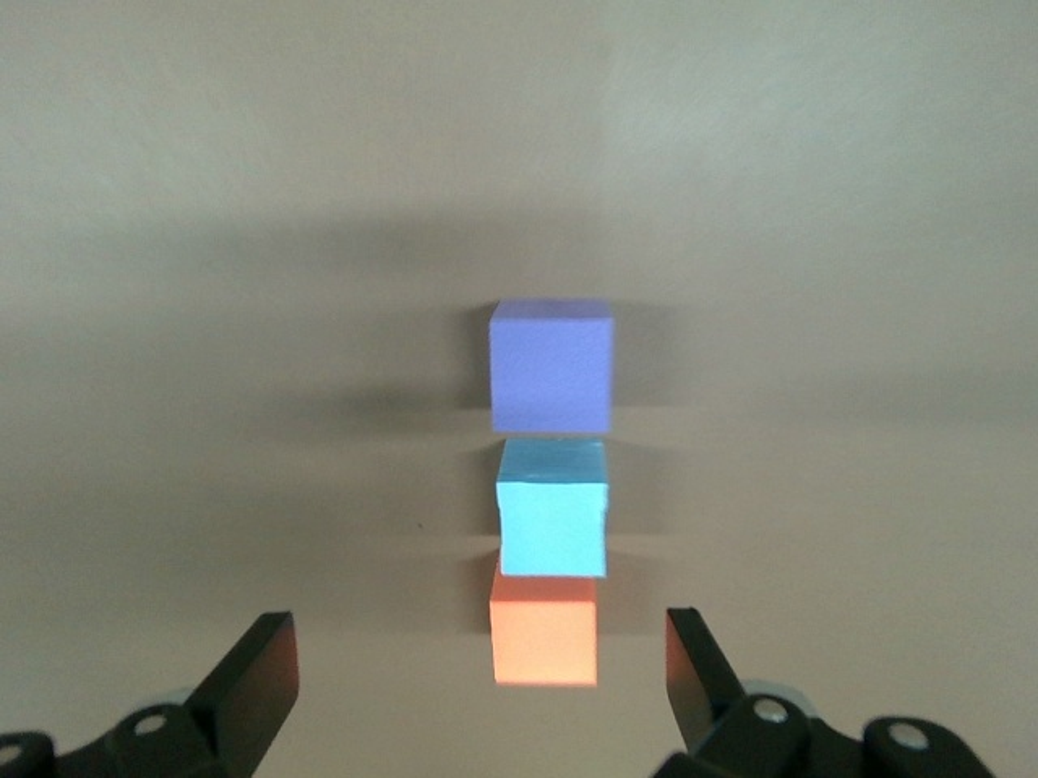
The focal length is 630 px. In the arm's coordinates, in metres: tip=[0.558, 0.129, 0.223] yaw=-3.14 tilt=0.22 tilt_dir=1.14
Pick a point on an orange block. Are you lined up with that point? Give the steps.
Orange block: pixel (544, 641)
Spot straight below the gripper: (528, 407)
Gap right in the picture ~ 0.008 m
Gap up in the picture ~ -0.147 m
Picture right, in the arm's axes = (cos(yaw), sin(yaw)) = (cos(-3.14), sin(-3.14)) = (-1.000, -0.002)
Picture up, in the arm's axes = (-sin(yaw), cos(yaw)) = (0.002, -1.000)
Move = gap right * picture right + gap up * picture up = 0.008 * (-1.000, -0.002) + (-0.147) * (0.002, -1.000) = (-0.008, 0.147) m
Target = tip + move = (0.558, 0.129) + (-0.008, 0.147) = (0.550, 0.276) m
Distance to move = sqrt((-0.008)**2 + 0.147**2) = 0.147 m
Lined up (within 0.02 m)? 0.147 >= 0.02, so no
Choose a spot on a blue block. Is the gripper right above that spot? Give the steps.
Blue block: pixel (553, 508)
Spot straight below the gripper: (528, 407)
Gap right in the picture ~ 0.013 m
Gap up in the picture ~ -0.058 m
Picture right, in the arm's axes = (cos(yaw), sin(yaw)) = (cos(-3.14), sin(-3.14)) = (-1.000, -0.002)
Picture up, in the arm's axes = (-sin(yaw), cos(yaw)) = (0.002, -1.000)
Move = gap right * picture right + gap up * picture up = 0.013 * (-1.000, -0.002) + (-0.058) * (0.002, -1.000) = (-0.013, 0.058) m
Target = tip + move = (0.558, 0.129) + (-0.013, 0.058) = (0.545, 0.187) m
Distance to move = sqrt((-0.013)**2 + 0.058**2) = 0.059 m
Lined up (within 0.02 m)? 0.059 >= 0.02, so no
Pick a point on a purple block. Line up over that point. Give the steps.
Purple block: pixel (553, 365)
Spot straight below the gripper: (528, 407)
Gap right in the picture ~ 0.013 m
Gap up in the picture ~ 0.023 m
Picture right, in the arm's axes = (cos(yaw), sin(yaw)) = (cos(-3.14), sin(-3.14)) = (-1.000, -0.002)
Picture up, in the arm's axes = (-sin(yaw), cos(yaw)) = (0.002, -1.000)
Move = gap right * picture right + gap up * picture up = 0.013 * (-1.000, -0.002) + 0.023 * (0.002, -1.000) = (-0.013, -0.023) m
Target = tip + move = (0.558, 0.129) + (-0.013, -0.023) = (0.545, 0.106) m
Distance to move = sqrt((-0.013)**2 + (-0.023)**2) = 0.026 m
Lined up already (within 0.02 m)? 0.026 >= 0.02, so no
